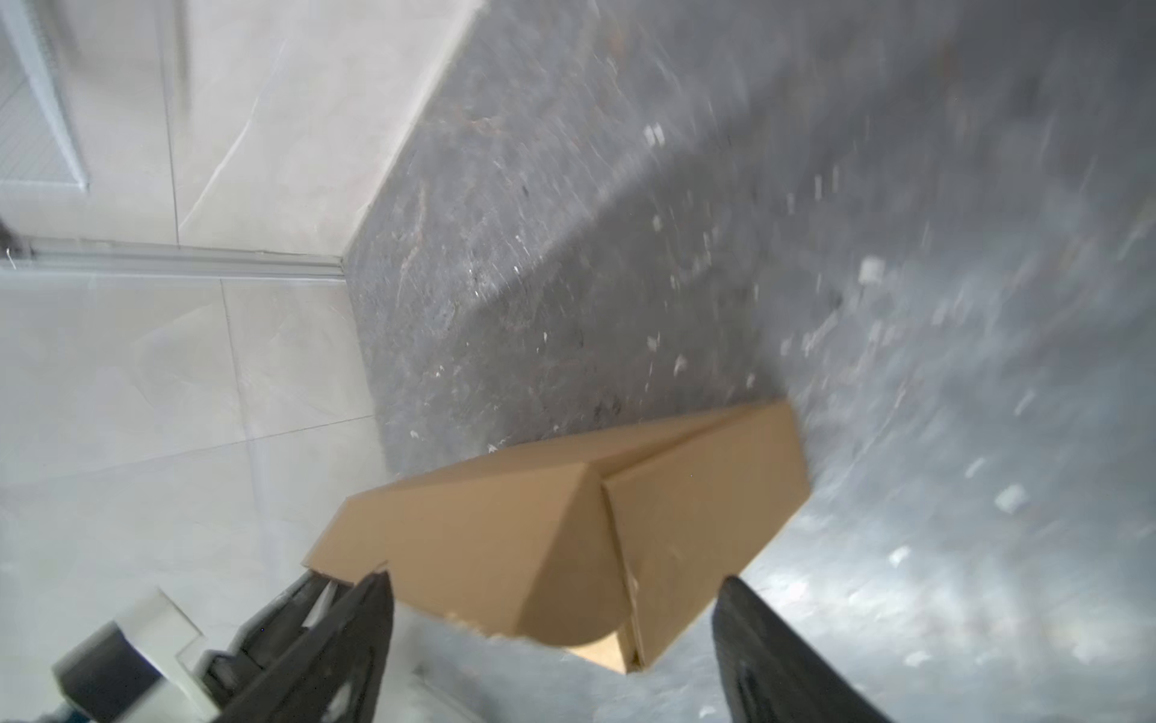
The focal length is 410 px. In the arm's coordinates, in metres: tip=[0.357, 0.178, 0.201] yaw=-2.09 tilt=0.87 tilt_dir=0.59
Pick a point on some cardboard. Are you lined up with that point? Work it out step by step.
Cardboard: pixel (575, 543)
Where the gripper would land if it went straight down: (809, 433)
Offset right in the image ≈ -0.013 m
Offset up in the image ≈ -0.001 m
Image right, in the arm's axes = (cos(yaw), sin(yaw)) = (cos(-2.09), sin(-2.09)) = (-0.496, -0.868)
Image up, in the arm's axes = (-sin(yaw), cos(yaw)) = (0.868, -0.496)
Move = offset right × image right + offset up × image up = -0.013 × (-0.496, -0.868) + (-0.001) × (0.868, -0.496) = (0.006, 0.012) m
Target = tip + move = (0.357, 0.178) + (0.006, 0.012) = (0.363, 0.190) m
Length of the move = √(0.006² + 0.012²) = 0.013 m
Lined up (within 0.02 m)? 0.013 < 0.02, so yes
